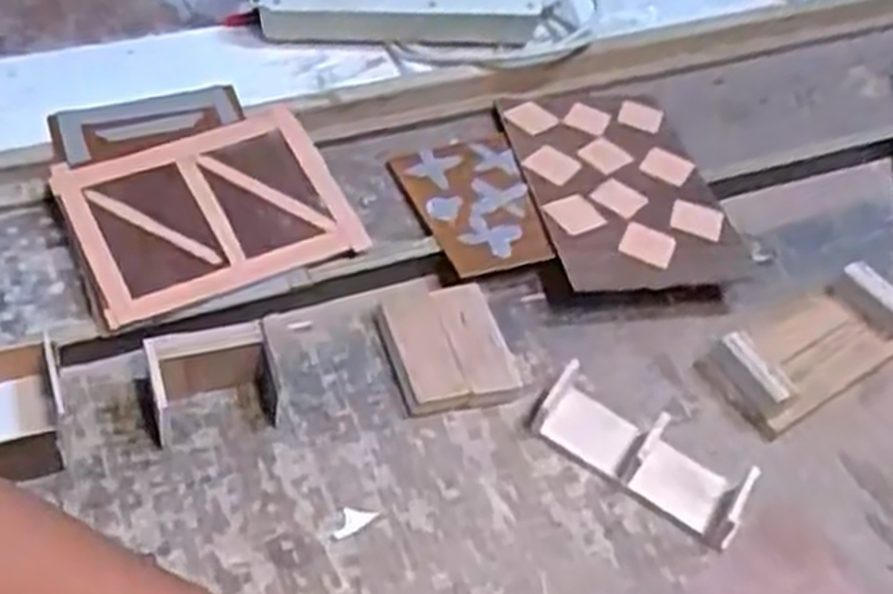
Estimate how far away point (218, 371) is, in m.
0.568
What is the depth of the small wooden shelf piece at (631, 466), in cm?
58.7
